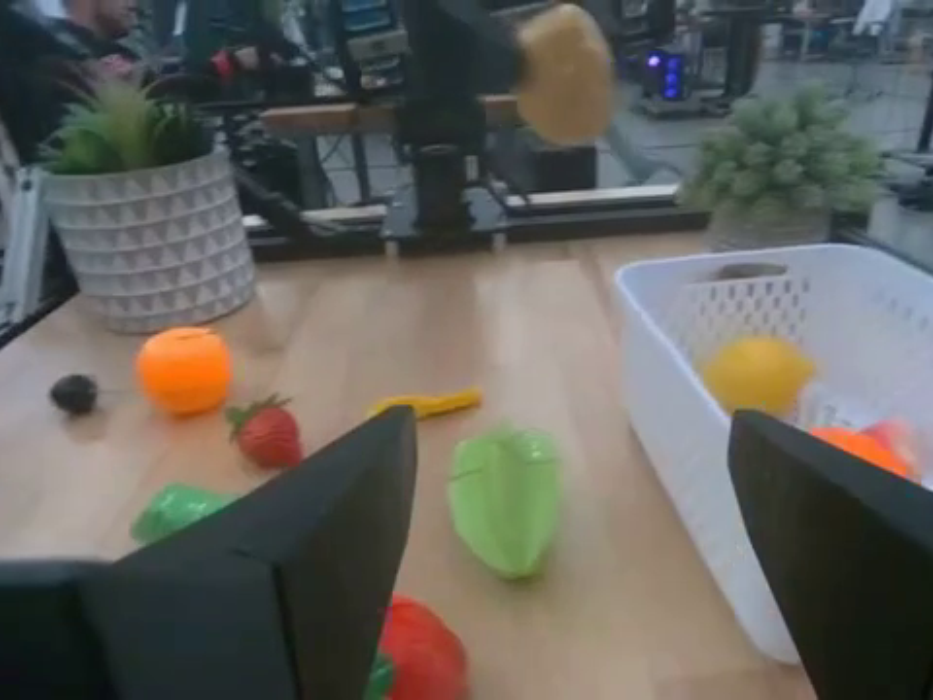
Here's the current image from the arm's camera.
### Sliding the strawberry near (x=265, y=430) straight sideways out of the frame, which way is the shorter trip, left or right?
left

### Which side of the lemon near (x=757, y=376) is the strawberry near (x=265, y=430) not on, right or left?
right

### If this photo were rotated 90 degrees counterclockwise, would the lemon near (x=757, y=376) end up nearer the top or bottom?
top

